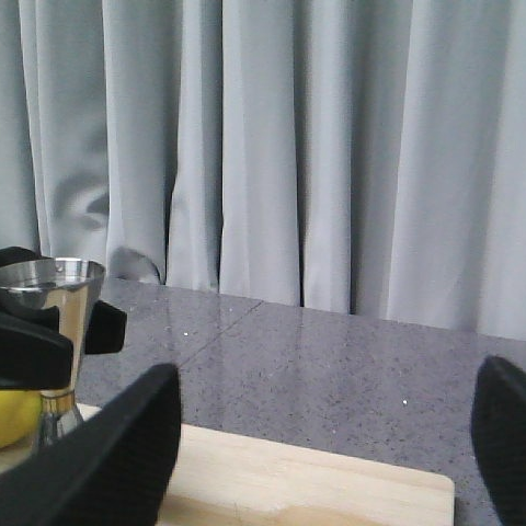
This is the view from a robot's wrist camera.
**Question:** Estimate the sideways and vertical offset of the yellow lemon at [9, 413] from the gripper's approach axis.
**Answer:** left 202 mm; down 143 mm

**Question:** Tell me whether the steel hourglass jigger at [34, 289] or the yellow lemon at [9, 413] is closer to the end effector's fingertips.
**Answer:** the steel hourglass jigger

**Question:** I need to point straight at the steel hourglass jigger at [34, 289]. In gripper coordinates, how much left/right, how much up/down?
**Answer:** left 121 mm; down 21 mm

